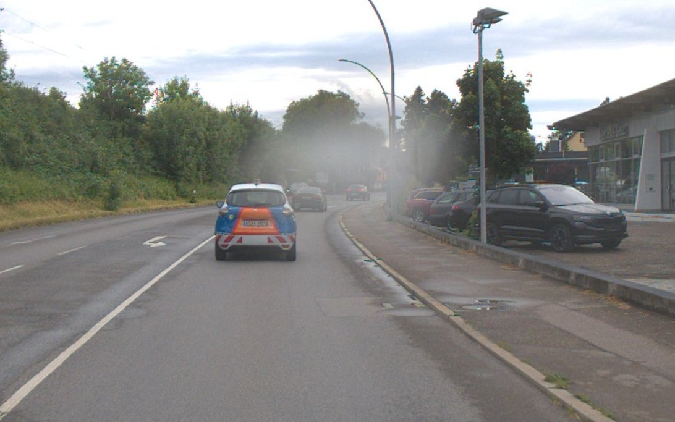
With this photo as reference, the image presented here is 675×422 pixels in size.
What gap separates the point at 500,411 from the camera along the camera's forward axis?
6972 millimetres

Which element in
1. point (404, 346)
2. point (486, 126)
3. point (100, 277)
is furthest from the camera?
point (486, 126)

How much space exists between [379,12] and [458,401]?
32.9 meters

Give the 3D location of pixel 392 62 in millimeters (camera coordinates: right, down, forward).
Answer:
(2159, -5519, 39098)

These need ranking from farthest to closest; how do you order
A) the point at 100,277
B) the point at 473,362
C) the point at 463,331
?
1. the point at 100,277
2. the point at 463,331
3. the point at 473,362

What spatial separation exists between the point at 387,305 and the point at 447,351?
3.56 meters

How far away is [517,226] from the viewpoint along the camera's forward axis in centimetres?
2600

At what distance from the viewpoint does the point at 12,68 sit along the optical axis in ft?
147

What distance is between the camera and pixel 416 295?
14057 mm

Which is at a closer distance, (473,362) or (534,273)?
(473,362)

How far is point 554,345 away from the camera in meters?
9.52

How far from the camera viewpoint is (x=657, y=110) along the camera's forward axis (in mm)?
46683

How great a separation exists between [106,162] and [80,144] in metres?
3.44

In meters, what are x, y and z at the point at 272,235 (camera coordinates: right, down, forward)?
(-1.31, 0.46, 19.88)

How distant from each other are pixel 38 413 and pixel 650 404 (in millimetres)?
4092

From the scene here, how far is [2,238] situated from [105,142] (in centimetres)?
3137

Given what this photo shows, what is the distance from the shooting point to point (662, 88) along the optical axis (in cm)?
4018

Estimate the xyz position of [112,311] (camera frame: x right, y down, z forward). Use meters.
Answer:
(-2.68, 1.14, 11.74)

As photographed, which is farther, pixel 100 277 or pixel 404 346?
pixel 100 277

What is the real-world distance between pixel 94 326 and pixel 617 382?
17.9ft

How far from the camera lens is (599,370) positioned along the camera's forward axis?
8183 mm

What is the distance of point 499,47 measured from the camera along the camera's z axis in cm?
2877

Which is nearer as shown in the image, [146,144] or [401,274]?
[401,274]
